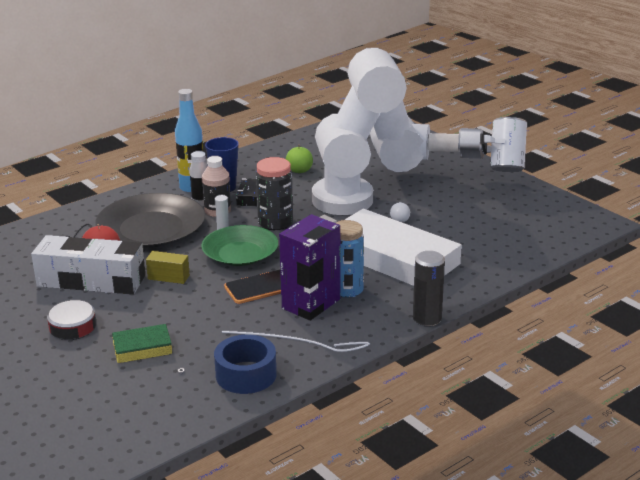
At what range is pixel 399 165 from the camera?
2372 mm

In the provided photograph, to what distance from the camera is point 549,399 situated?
3.15 meters

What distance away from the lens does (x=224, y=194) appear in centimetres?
229.1

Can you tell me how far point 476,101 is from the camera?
16.891 feet

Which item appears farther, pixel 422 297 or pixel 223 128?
pixel 223 128

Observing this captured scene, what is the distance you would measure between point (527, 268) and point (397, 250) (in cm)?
26.2

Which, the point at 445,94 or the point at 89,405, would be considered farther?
the point at 445,94

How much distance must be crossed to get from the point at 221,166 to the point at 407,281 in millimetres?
497

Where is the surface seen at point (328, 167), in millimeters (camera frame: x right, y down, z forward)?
(18, -153, 2253)

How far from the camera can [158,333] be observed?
1883 millimetres

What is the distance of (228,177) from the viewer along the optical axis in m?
2.29

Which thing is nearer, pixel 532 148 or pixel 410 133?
pixel 410 133

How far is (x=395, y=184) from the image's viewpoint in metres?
2.44

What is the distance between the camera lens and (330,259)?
1947 mm

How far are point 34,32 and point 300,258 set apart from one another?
2.93 m

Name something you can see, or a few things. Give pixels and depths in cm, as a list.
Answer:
- bottle (187, 138): 234.7 cm
- box (89, 264): 202.3 cm

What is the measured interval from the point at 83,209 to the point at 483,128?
2858mm

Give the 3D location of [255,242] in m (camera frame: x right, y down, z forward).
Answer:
(-0.133, 0.005, 2.199)
